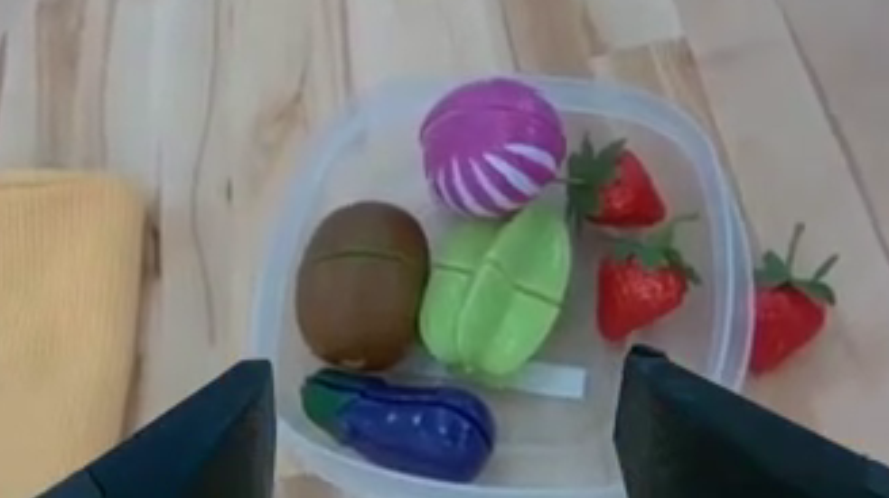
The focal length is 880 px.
How big is the sideways gap from the hand to the container at pixel column 562, row 404, and which way?
Answer:
My estimate is 6.6 centimeters to the right.
I want to point straight at the container at pixel column 562, row 404. In my camera view, up or down?
Answer:
It's down.
What distance lies between the dark purple aubergine at pixel column 418, row 426 and the tips of the gripper?
Answer:
It's 19.8 centimeters.
By how much should the gripper move forward to bring its tips level with the container at pixel column 562, row 404?
Answer:
19.2 centimeters in the pointing direction.
The gripper tips — how far from the brown fruit at pixel column 364, row 258?
Answer:
Estimated at 21.1 centimeters.
